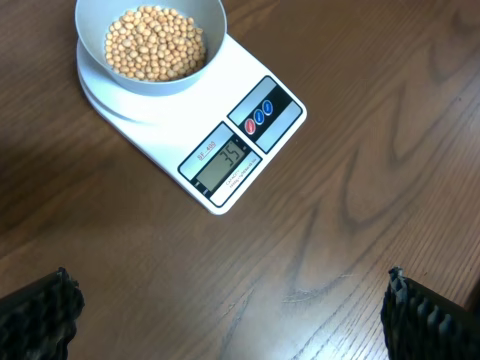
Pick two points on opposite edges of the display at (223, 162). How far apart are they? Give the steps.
Actual size ≈ 4.9 cm
Endpoints: (204, 184), (237, 147)
Apparent size = √((237 − 204)² + (184 − 147)²) = 50 px
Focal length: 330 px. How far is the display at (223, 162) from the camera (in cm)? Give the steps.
Distance from the camera = focal length × actual size ÷ apparent size = 330 × 4.9 ÷ 50 = 32.3 cm
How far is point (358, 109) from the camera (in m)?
0.376
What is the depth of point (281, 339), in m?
0.302
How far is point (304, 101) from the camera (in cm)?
36.6
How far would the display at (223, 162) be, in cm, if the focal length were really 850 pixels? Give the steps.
Distance from the camera = focal length × actual size ÷ apparent size = 850 × 4.9 ÷ 50 = 83.3 cm
